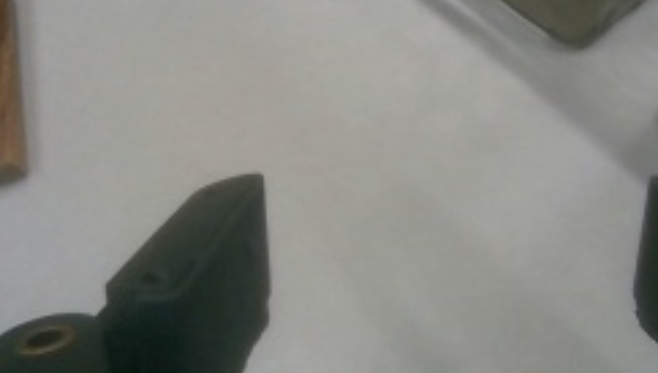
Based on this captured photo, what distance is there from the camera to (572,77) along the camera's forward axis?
0.698 feet

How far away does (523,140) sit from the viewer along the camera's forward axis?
204 mm

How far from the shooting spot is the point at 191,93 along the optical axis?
236 millimetres

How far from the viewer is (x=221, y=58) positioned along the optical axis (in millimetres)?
243

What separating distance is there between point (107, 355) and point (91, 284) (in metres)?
0.15

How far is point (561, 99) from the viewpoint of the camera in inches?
8.22

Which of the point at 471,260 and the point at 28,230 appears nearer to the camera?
the point at 471,260

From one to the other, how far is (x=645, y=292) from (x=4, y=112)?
0.23m

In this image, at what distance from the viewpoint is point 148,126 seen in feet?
0.76

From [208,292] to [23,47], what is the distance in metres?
0.23

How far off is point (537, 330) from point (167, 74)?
0.553 feet

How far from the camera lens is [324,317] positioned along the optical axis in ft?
0.61

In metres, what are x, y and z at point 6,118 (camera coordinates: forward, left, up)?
(0.231, 0.117, 0.025)

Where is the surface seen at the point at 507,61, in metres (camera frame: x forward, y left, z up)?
(0.221, -0.069, 0.048)

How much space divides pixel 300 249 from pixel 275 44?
0.09m

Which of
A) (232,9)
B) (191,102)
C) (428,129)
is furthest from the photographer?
(232,9)

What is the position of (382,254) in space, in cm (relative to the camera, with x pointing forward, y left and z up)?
(19.2, -1.8, -2.2)

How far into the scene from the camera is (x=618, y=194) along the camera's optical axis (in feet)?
0.62

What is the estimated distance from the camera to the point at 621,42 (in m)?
0.22

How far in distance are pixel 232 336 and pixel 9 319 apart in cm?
14.9

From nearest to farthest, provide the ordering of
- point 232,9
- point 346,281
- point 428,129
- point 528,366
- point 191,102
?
point 528,366
point 346,281
point 428,129
point 191,102
point 232,9

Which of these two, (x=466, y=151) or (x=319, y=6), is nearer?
(x=466, y=151)
